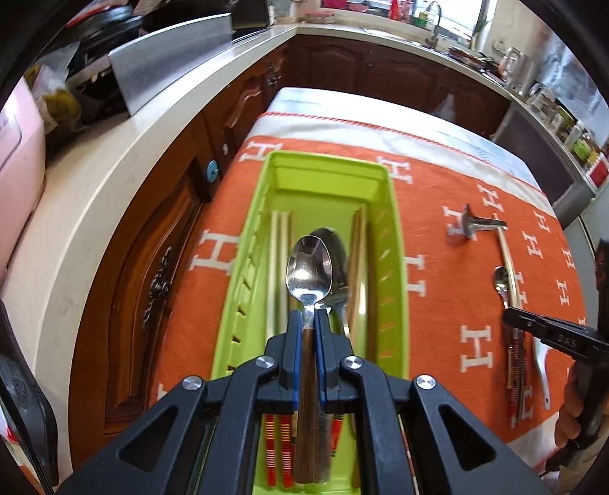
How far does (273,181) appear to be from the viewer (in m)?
0.224

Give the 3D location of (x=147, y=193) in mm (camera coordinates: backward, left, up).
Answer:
(-203, 165, 69)

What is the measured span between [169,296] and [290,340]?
0.244m

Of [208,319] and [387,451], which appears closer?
[387,451]

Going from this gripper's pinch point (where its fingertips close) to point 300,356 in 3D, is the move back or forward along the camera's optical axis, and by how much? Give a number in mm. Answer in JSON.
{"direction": "back", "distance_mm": 46}

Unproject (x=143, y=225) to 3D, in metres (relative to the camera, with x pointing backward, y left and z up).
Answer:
(-0.209, 0.173, 0.036)

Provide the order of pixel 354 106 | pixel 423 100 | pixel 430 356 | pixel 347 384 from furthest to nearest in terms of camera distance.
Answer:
pixel 423 100 → pixel 354 106 → pixel 430 356 → pixel 347 384

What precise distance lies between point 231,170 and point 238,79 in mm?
256

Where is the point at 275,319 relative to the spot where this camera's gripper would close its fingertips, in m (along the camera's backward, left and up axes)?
(-0.044, 0.021, -0.012)

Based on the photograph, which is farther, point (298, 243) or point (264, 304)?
point (264, 304)

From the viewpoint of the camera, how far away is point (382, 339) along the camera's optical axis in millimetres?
161

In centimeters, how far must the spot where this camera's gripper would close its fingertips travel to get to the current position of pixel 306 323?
1.0

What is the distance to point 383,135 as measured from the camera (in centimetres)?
31.4

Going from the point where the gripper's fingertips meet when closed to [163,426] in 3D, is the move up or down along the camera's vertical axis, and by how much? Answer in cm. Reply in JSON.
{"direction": "down", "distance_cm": 1.7}

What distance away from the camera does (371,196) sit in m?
0.232

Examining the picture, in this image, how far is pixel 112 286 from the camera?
6.54 inches

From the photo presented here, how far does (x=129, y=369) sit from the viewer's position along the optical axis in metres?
0.188

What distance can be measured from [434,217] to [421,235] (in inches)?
1.53

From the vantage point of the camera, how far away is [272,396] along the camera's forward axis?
0.067 meters

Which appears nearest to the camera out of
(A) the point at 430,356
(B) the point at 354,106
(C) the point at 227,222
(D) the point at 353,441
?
(D) the point at 353,441

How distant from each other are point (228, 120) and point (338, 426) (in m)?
0.480

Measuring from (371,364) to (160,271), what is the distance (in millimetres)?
269

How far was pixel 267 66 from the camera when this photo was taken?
47.7 cm

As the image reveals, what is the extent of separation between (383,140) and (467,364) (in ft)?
1.029

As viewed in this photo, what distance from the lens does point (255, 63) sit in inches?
15.09

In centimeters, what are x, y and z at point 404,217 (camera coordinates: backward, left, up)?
(-23.5, -11.0, 4.4)

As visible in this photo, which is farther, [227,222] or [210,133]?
[210,133]
